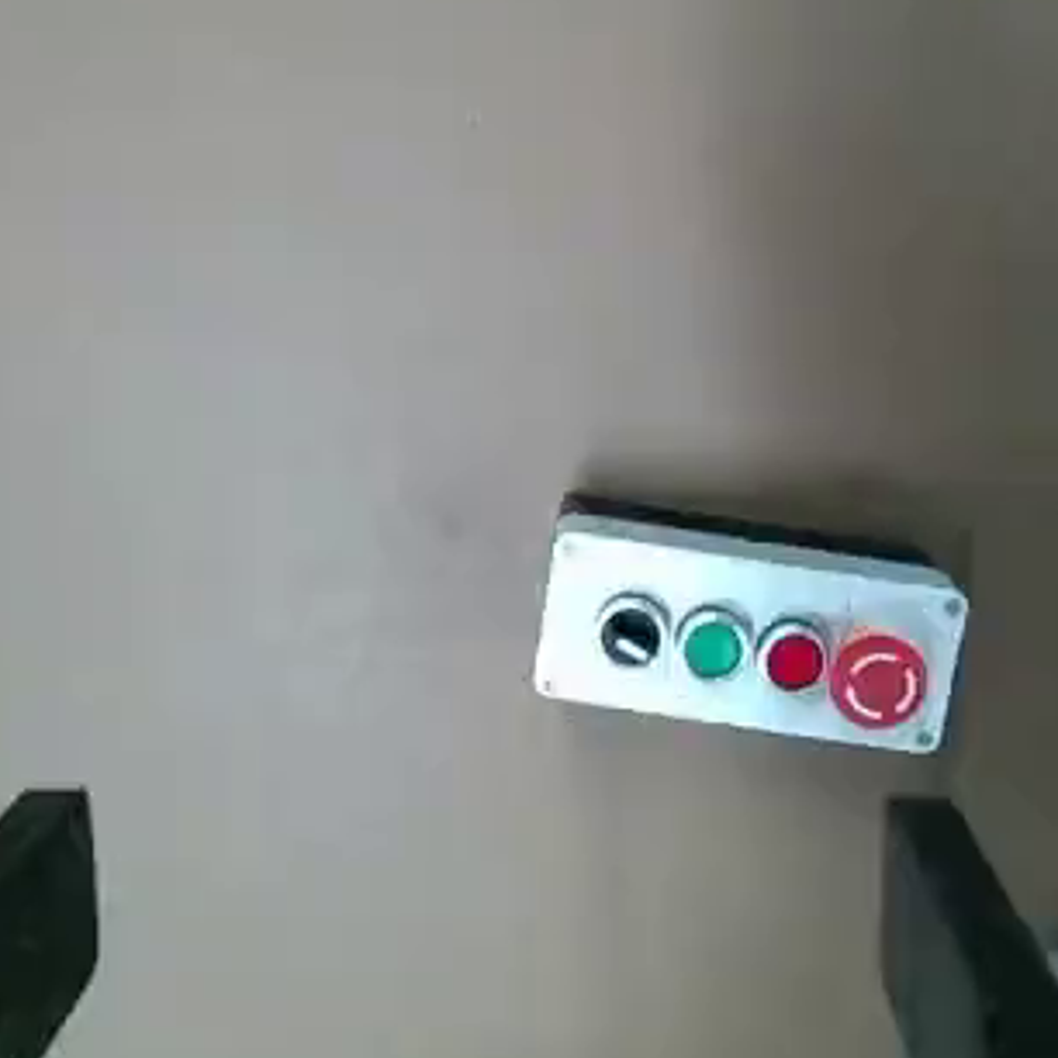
Prompt: Which of the round red button at (876, 689) or the control box at (682, 613) would a compact lightbox less easily hold for photographing?
Response: the control box

Prompt: If a lid made to fit the control box at (682, 613) were put over the round red button at (876, 689), would it be too small?
Response: no

